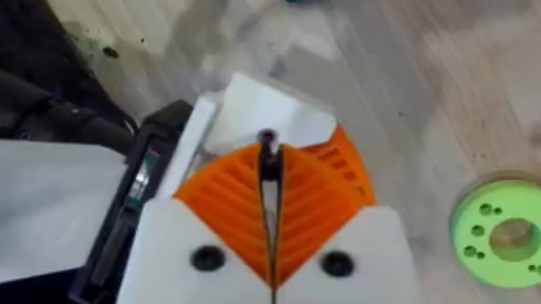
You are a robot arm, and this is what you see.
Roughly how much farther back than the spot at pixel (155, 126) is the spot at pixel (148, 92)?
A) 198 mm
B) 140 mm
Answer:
A
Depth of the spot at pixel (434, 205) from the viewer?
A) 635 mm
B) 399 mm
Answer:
B
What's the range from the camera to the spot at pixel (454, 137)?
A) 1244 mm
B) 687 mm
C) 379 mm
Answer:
C
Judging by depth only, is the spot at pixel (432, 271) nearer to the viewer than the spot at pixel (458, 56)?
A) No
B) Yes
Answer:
A
